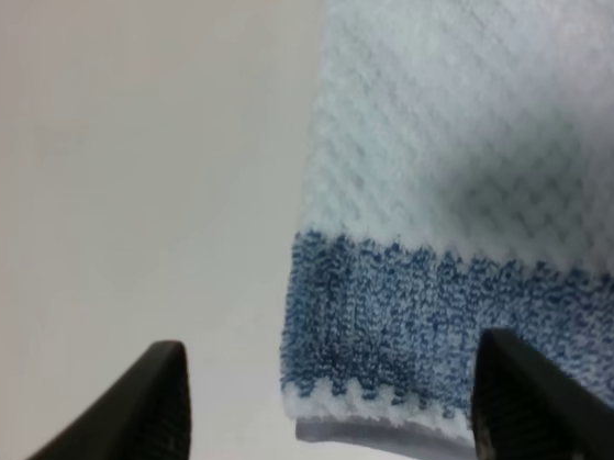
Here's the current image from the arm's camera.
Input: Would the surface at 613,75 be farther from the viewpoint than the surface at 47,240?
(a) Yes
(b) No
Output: (b) No
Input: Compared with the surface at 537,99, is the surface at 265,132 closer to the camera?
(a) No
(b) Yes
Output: (a) No
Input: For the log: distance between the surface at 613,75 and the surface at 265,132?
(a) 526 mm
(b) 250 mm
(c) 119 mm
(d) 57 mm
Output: (c) 119 mm
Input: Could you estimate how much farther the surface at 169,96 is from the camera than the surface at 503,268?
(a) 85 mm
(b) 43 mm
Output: (a) 85 mm
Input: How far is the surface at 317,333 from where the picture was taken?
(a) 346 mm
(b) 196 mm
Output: (b) 196 mm
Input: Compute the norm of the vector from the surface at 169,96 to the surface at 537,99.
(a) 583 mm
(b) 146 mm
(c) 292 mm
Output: (b) 146 mm
